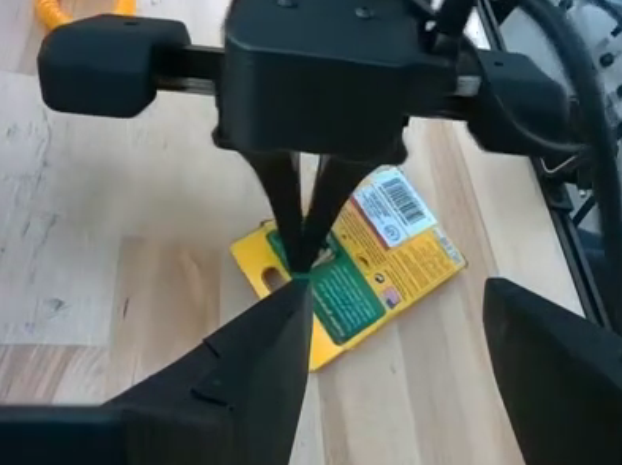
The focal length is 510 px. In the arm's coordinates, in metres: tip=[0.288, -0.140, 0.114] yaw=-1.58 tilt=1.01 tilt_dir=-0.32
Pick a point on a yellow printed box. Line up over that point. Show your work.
Yellow printed box: at (388, 258)
Going straight down, the gripper lands at: (240, 414)
Offset right in the picture ≈ 0.067 m
Offset up in the picture ≈ 0.084 m
Picture right, in the arm's axes = (cos(yaw), sin(yaw)) = (cos(-1.58), sin(-1.58)) = (-0.009, -1.000)
Picture up, in the arm's axes = (-sin(yaw), cos(yaw)) = (1.000, -0.009)
Move = offset right × picture right + offset up × picture up = 0.067 × (-0.009, -1.000) + 0.084 × (1.000, -0.009) = (0.083, -0.068) m
Target = tip + move = (0.288, -0.140) + (0.083, -0.068) = (0.371, -0.208) m
Length of the move = √(0.083² + (-0.068)²) = 0.107 m
Lined up before the move (within 0.02 m)? 0.107 ≥ 0.02, so no
